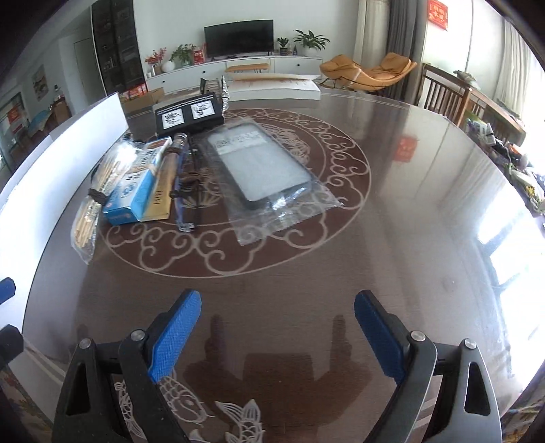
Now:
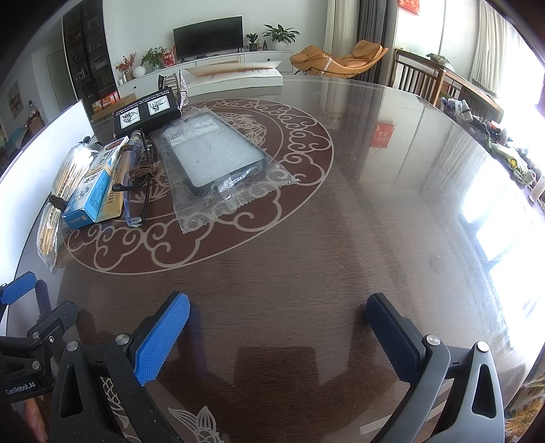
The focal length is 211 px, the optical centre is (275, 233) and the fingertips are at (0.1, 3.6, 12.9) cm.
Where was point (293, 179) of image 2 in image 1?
[336, 202]
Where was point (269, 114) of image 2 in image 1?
[311, 131]
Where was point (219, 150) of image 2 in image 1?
[269, 166]
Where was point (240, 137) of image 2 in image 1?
[287, 154]
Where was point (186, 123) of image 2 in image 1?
[230, 131]
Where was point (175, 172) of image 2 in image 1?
[224, 181]
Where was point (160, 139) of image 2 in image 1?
[206, 145]
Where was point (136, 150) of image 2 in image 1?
[183, 154]
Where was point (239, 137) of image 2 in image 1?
[286, 155]
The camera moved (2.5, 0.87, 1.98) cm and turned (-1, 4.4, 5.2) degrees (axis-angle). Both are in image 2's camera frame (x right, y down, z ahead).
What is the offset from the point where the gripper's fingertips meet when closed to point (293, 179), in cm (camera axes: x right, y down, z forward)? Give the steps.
Same point in image 1: (336, 202)
Lens distortion: too large to triangulate
Estimated depth ≈ 17.6 cm
Right of the camera = (x - centre x) × depth / focal length = (293 - 275) × 17.6 / 211 = 1.5 cm
Down from the camera = (y - centre y) × depth / focal length = (179 - 233) × 17.6 / 211 = -4.5 cm
From the fingertips = (right, down, depth) - fingertips = (1.5, -4.5, 17.6) - (0.1, 3.6, 12.9) = (1.4, -8.1, 4.7) cm
Between the fingers? no
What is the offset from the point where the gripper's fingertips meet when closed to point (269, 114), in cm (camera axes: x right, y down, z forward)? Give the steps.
Same point in image 1: (311, 131)
Lens distortion: too large to triangulate
Estimated depth ≈ 26.2 cm
Right of the camera ≈ -0.8 cm
Down from the camera ≈ -16.7 cm
From the fingertips = (right, down, depth) - fingertips = (-0.8, -16.7, 26.2) - (0.1, 3.6, 12.9) = (-0.9, -20.3, 13.3) cm
Between the fingers? no
